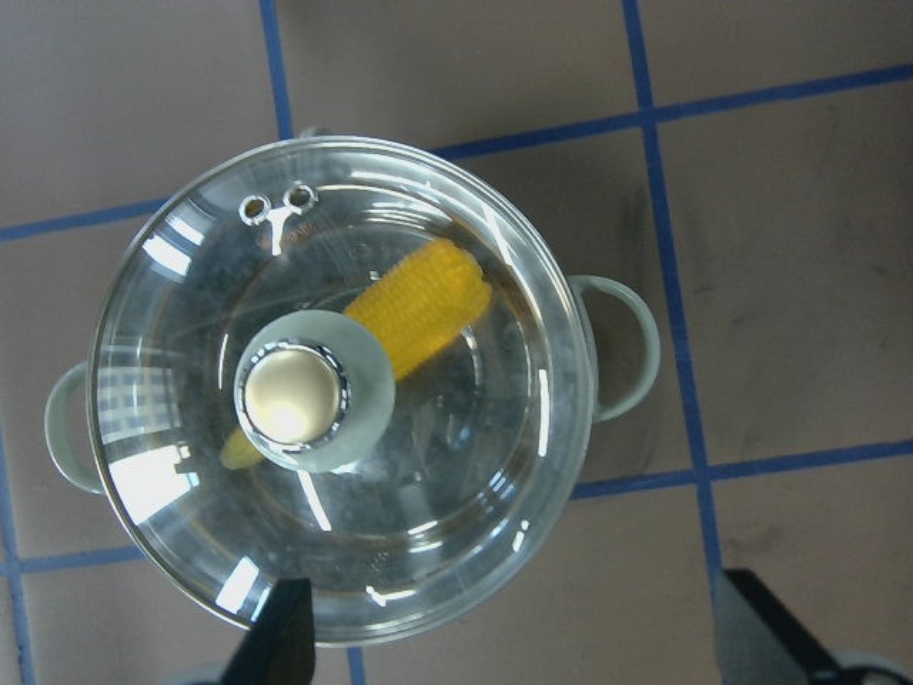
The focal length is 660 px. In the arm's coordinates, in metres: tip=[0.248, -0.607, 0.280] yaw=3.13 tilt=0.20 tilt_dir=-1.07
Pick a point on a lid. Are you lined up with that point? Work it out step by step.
Lid: pixel (340, 398)
Spot straight below the gripper: (519, 490)
Offset right in the picture: about -0.068 m
Offset up in the picture: about 0.045 m
Picture right, in the arm's axes = (cos(yaw), sin(yaw)) = (cos(3.13), sin(3.13)) = (-1.000, 0.012)
Picture up, in the arm's axes = (-sin(yaw), cos(yaw)) = (-0.012, -1.000)
Move = offset right * picture right + offset up * picture up = -0.068 * (-1.000, 0.012) + 0.045 * (-0.012, -1.000) = (0.067, -0.046) m
Goal = tip + move = (0.248, -0.607) + (0.067, -0.046) = (0.315, -0.653) m
Length of the move = sqrt(0.067^2 + (-0.046)^2) = 0.081 m
Lined up (within 0.02 m)? 0.081 >= 0.02, so no
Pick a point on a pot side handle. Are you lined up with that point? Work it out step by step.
Pot side handle: pixel (581, 284)
Spot straight below the gripper: (519, 490)
Offset right in the picture: about 0.034 m
Offset up in the picture: about 0.098 m
Picture right, in the arm's axes = (cos(yaw), sin(yaw)) = (cos(3.13), sin(3.13)) = (-1.000, 0.012)
Picture up, in the arm's axes = (-sin(yaw), cos(yaw)) = (-0.012, -1.000)
Move = offset right * picture right + offset up * picture up = 0.034 * (-1.000, 0.012) + 0.098 * (-0.012, -1.000) = (-0.035, -0.098) m
Goal = tip + move = (0.248, -0.607) + (-0.035, -0.098) = (0.213, -0.705) m
Length of the move = sqrt((-0.035)^2 + (-0.098)^2) = 0.104 m
Lined up (within 0.02 m)? 0.104 >= 0.02, so no
